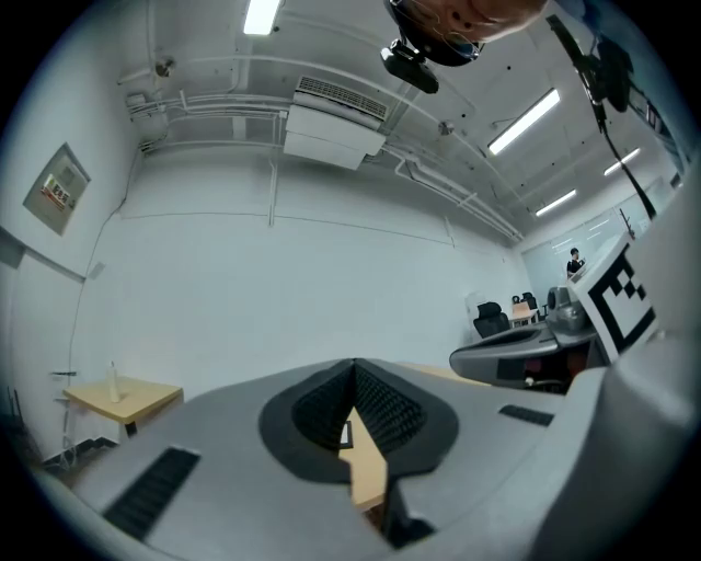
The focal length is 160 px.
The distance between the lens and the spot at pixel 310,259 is 122 cm.
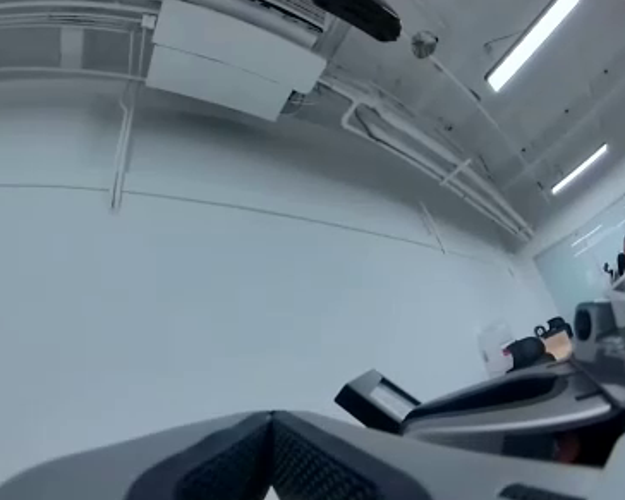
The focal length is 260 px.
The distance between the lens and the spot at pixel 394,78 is 217 cm.
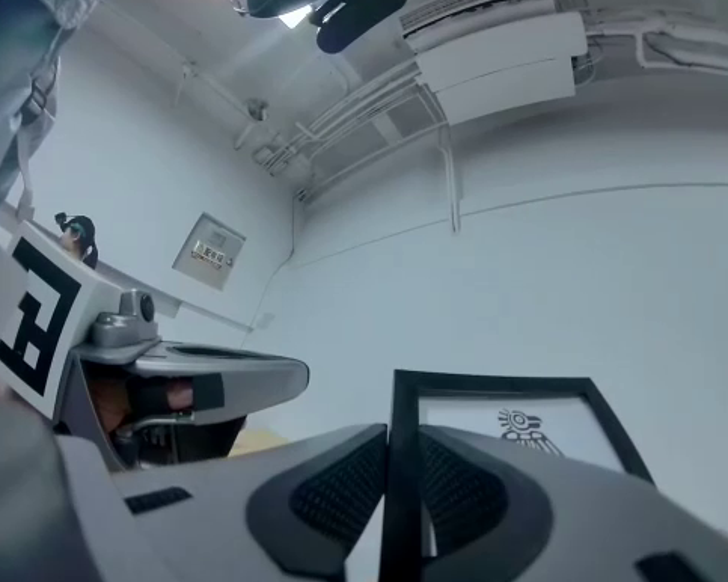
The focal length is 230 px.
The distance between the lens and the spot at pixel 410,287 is 96 cm.
